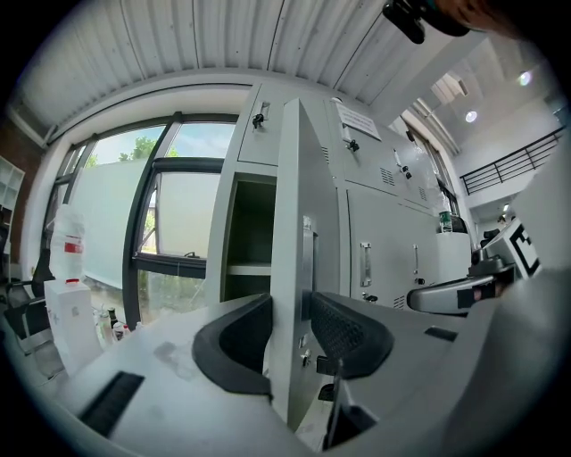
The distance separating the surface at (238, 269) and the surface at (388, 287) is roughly 0.41 m.
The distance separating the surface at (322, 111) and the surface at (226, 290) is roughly 0.64 m.
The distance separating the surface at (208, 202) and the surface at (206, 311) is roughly 1.16 m.
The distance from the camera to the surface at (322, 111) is 0.40 m.
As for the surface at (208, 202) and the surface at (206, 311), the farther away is the surface at (208, 202).
